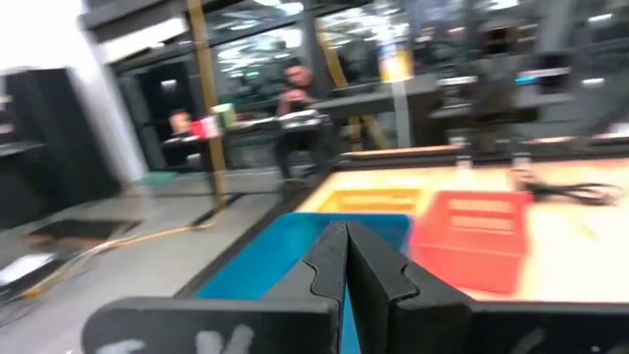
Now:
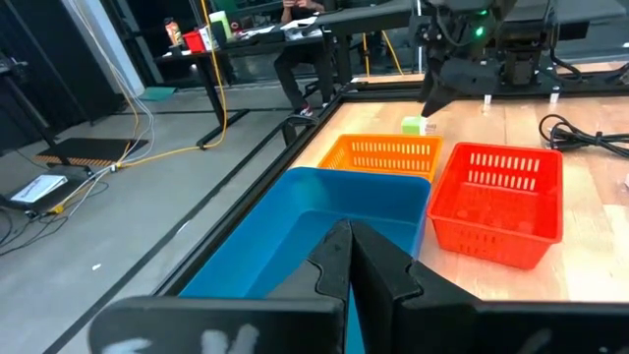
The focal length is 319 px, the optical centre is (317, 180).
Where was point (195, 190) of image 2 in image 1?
[185, 270]
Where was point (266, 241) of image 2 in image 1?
[262, 277]
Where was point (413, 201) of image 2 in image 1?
[399, 236]
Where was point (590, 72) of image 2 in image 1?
[546, 142]
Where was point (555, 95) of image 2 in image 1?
[519, 159]
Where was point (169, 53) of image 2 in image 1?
[176, 139]
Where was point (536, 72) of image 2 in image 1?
[502, 141]
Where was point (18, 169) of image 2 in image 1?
[2, 249]
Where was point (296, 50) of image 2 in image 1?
[292, 139]
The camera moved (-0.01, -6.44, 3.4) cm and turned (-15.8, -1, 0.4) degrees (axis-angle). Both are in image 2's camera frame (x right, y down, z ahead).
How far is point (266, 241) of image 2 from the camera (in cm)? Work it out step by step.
In image 1: (262, 277)
Lens distortion: small
Without the rotation = (262, 277) rotated by (15.8, 1, -0.4) degrees = (270, 186)
Parallax in y = 186 - 241 = -55 px
Pixels from centre = 186 - 180 = 6 px
Depth = (focal length * move down - pixels from centre * move ahead) / parallax = (319 * (-6.44) - 6 * 3.4) / (-55) = (-2054.36 - 20.4) / (-55) = -2074.76 / (-55) = 37.7 cm
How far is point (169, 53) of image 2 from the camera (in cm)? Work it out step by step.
In image 1: (176, 139)
Lens distortion: small
Without the rotation = (176, 139) rotated by (15.8, 1, -0.4) degrees = (171, 46)
Parallax in y = 46 - 53 = -7 px, too small to triangulate
Depth: about 247.4 cm
